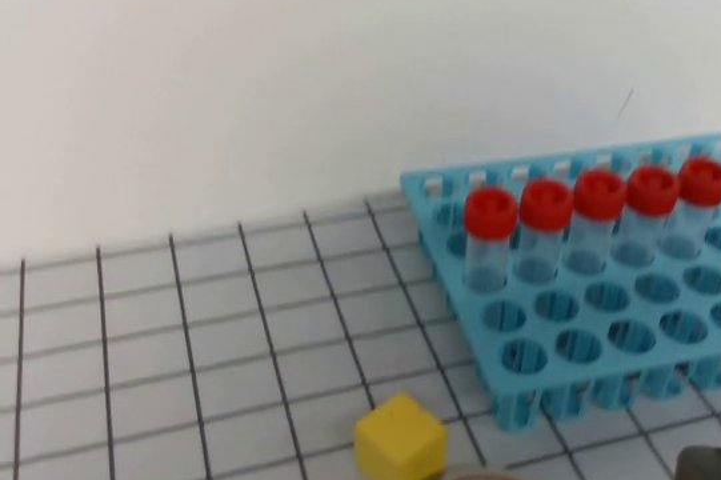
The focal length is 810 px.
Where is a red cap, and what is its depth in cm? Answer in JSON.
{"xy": [489, 207], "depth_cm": 45.7}
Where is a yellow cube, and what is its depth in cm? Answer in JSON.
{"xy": [401, 440], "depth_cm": 42.5}
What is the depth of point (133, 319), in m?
0.541
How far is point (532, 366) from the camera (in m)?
0.464
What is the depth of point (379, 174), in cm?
63.1
